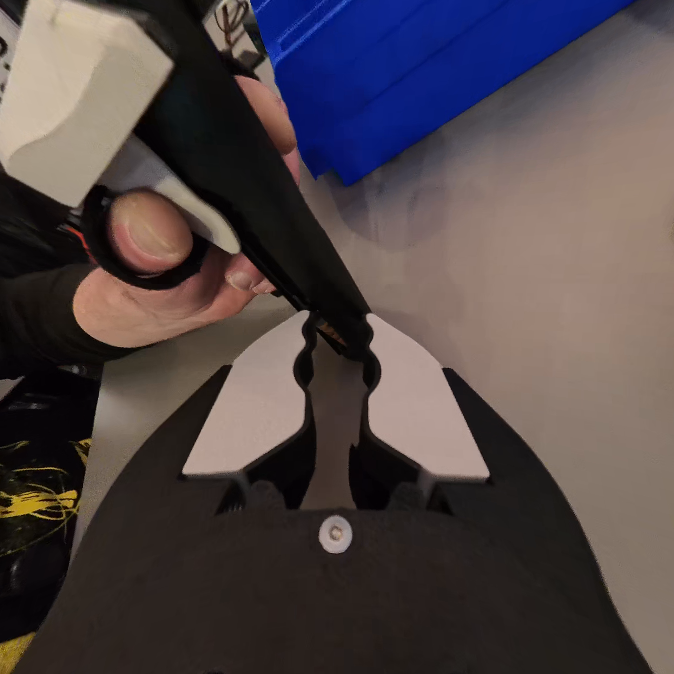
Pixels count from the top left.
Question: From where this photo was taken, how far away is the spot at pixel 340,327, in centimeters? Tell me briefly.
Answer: The camera sees the spot at pixel 340,327 at a depth of 14.5 cm.

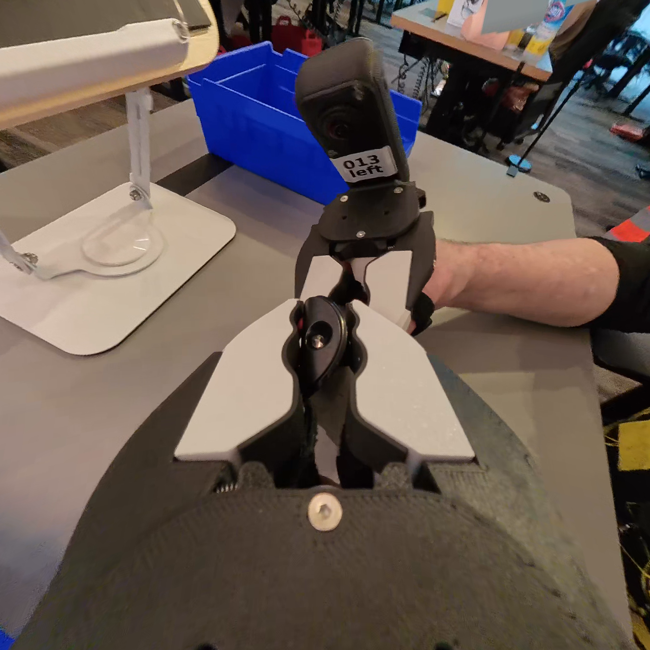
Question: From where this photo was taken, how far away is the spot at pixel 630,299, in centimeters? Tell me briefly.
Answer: The camera sees the spot at pixel 630,299 at a depth of 30.8 cm.

